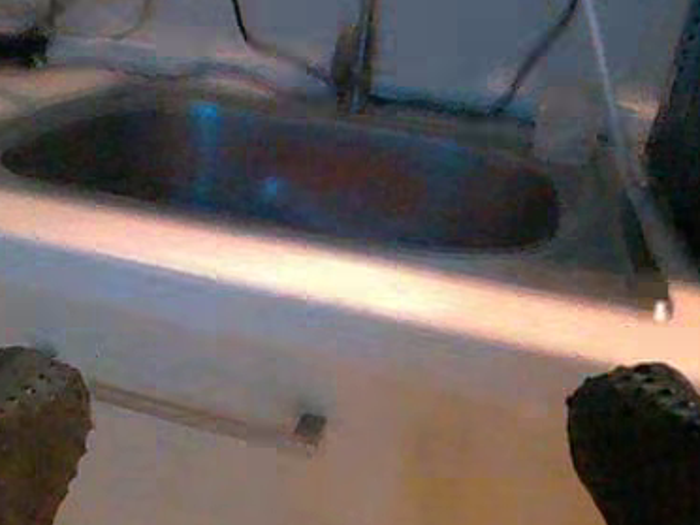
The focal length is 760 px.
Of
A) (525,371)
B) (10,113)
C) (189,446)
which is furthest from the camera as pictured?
(10,113)

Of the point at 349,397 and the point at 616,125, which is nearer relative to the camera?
the point at 349,397

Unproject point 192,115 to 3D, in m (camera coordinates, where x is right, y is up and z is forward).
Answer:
(-0.170, 0.156, 0.808)

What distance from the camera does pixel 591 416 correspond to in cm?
10.1

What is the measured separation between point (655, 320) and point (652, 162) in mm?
303

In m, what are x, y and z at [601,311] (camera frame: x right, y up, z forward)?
(0.134, -0.027, 0.420)

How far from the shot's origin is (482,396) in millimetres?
375

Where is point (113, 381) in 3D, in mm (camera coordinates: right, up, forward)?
(-141, -70, 434)

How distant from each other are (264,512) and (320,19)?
1.903 ft

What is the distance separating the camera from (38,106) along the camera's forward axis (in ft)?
2.389

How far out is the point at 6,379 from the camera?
8.0cm

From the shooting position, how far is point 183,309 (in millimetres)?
402

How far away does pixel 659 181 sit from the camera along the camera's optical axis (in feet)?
2.103

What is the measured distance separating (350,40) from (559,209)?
0.322 m

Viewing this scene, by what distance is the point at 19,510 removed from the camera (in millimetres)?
75

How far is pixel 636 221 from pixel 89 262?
1.271 ft

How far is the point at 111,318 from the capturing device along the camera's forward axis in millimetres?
416

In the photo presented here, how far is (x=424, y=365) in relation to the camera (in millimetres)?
378

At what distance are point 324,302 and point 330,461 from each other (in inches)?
3.83

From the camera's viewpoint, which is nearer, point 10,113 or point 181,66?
point 10,113

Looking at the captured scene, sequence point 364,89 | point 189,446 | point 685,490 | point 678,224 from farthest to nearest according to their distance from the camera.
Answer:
point 364,89
point 678,224
point 189,446
point 685,490

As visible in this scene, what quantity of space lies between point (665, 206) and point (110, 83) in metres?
0.588

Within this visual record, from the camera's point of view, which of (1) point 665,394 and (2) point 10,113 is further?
(2) point 10,113
